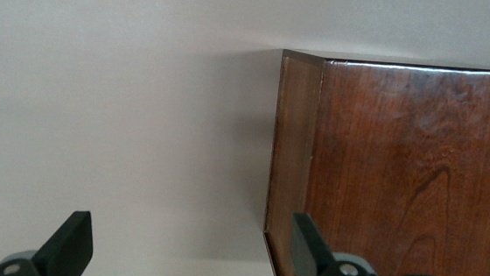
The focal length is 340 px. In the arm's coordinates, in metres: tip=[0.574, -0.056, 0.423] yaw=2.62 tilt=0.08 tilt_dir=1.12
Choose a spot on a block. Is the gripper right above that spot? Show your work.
Block: at (381, 146)
Spot straight below the gripper: (205, 97)
Error right in the image ≈ 0.205 m
Error up in the image ≈ -0.031 m
Image right, in the arm's axes = (cos(yaw), sin(yaw)) = (cos(2.62), sin(2.62)) = (-0.867, 0.498)
Image up, in the arm's axes = (-sin(yaw), cos(yaw)) = (-0.498, -0.867)
Move = error right × image right + error up × image up = 0.205 × (-0.867, 0.498) + (-0.031) × (-0.498, -0.867) = (-0.162, 0.129) m
Goal = tip + move = (0.574, -0.056) + (-0.162, 0.129) = (0.412, 0.073) m
Distance to move = √((-0.162)² + 0.129²) = 0.207 m
Lined up (within 0.02 m)? 0.207 ≥ 0.02, so no
